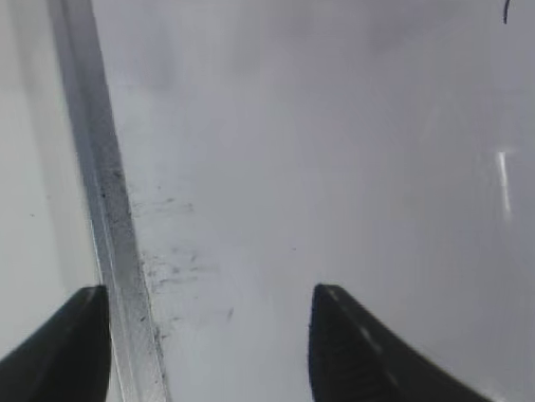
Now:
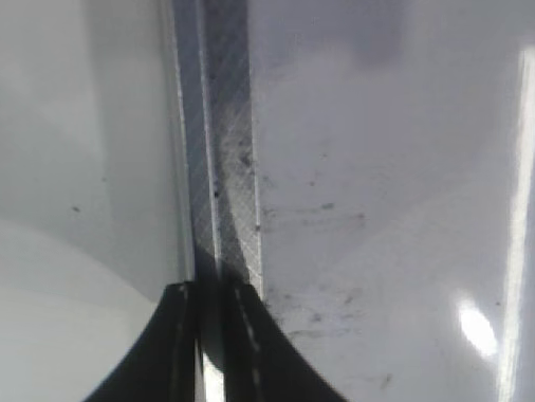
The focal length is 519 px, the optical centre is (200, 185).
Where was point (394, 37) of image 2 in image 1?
[191, 107]
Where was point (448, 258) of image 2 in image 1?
[249, 229]
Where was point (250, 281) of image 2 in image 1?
[130, 248]
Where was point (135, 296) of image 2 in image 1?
[66, 265]
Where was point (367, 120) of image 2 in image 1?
[184, 150]
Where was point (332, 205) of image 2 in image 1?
[172, 198]
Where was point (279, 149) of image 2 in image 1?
[136, 168]
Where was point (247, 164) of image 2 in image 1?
[119, 177]
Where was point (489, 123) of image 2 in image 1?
[254, 149]
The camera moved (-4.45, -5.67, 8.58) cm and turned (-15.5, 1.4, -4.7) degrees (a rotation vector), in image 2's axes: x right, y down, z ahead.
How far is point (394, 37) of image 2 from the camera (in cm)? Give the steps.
Match in image 1: (191, 107)
Lens distortion: small
Corrected for the turn = (191, 107) rotated by (15.5, -1.4, 4.7) degrees = (190, -48)
Disparity in x = 190 − 394 = -204 px
Pixels from centre = 190 − 200 = -10 px
Depth = (focal length × move right − pixels from centre × move ahead) ÷ disparity = (519 × (-4.45) − (-10) × 8.58) ÷ (-204) = (-2309.55 − (-85.8)) ÷ (-204) = -2223.75 ÷ (-204) = 10.9 cm
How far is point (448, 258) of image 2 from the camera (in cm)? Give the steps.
Match in image 1: (249, 229)
Lens distortion: small
Corrected for the turn = (249, 229) rotated by (15.5, -1.4, 4.7) degrees = (239, 91)
Disparity in x = 239 − 448 = -209 px
Pixels from centre = 239 − 200 = 39 px
Depth = (focal length × move right − pixels from centre × move ahead) ÷ disparity = (519 × (-4.45) − 39 × 8.58) ÷ (-209) = (-2309.55 − 334.62) ÷ (-209) = -2644.17 ÷ (-209) = 12.7 cm
